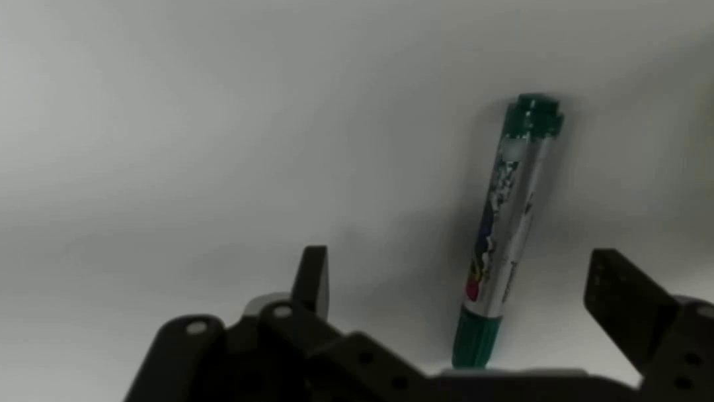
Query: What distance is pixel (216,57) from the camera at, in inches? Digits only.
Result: 7.1
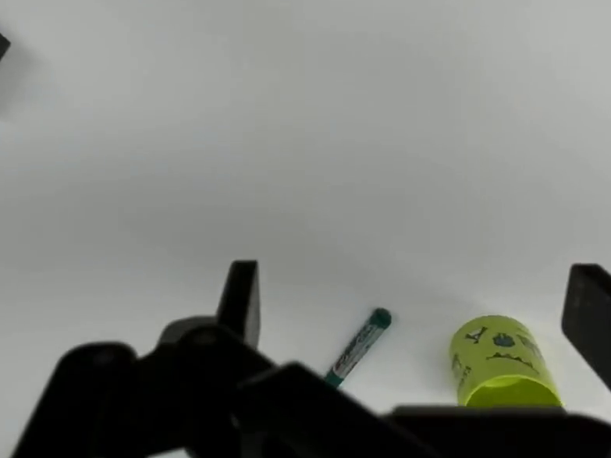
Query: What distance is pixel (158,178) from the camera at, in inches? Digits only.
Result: 21.5
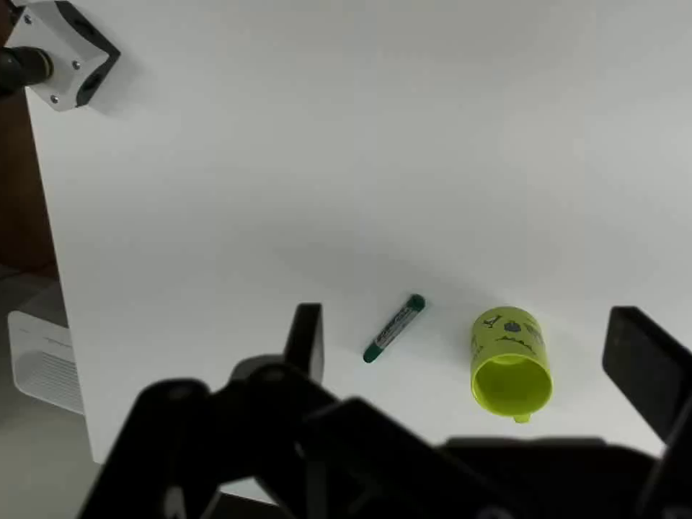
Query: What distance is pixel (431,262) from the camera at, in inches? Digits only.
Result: 24.1
